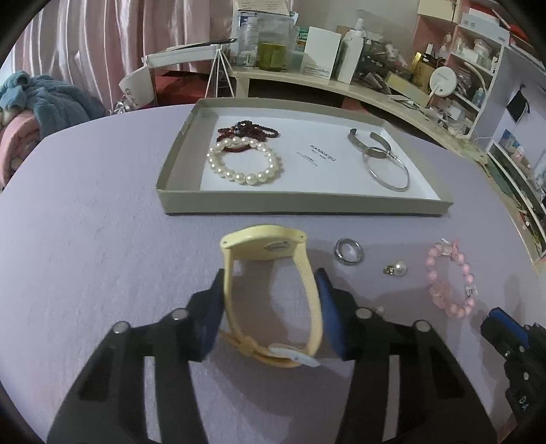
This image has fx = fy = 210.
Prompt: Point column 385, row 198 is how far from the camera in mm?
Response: Depth: 156 millimeters.

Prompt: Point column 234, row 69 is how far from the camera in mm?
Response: Depth: 490 millimeters.

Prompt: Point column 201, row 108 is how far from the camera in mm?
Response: Depth: 244 millimeters.

